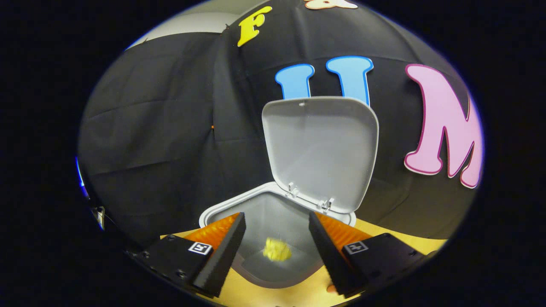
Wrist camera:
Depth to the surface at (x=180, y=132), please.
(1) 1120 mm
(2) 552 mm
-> 2
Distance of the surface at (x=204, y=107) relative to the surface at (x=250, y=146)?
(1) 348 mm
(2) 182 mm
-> 1
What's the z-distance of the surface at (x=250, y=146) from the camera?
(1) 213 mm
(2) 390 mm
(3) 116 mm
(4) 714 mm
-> 4
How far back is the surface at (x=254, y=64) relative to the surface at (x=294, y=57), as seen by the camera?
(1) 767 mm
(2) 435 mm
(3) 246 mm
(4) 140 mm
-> 4
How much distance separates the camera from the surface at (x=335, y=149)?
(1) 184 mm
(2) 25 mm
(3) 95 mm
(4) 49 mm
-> 1
